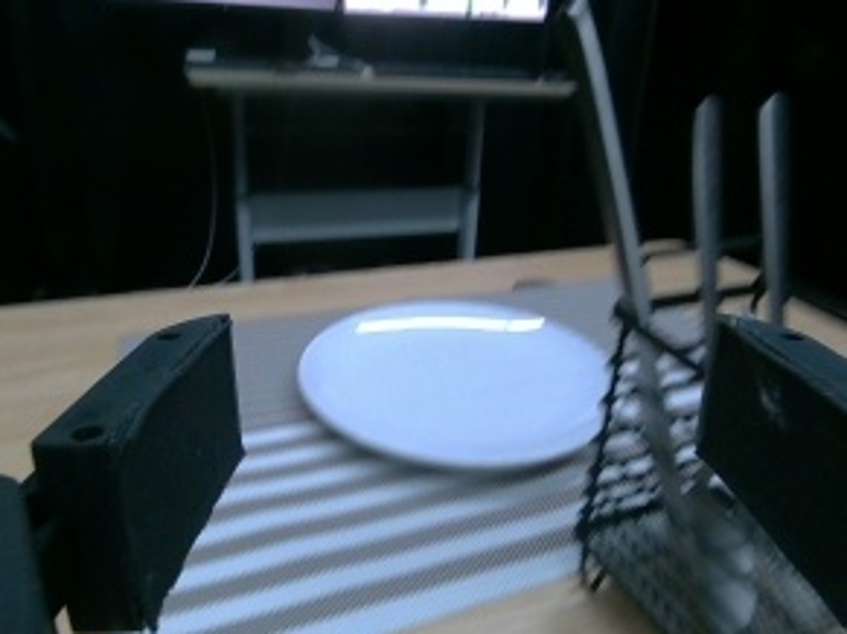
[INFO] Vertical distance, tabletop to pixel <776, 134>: 19 cm
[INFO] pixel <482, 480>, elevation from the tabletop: 0 cm
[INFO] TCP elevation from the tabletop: 16 cm
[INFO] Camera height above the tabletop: 21 cm
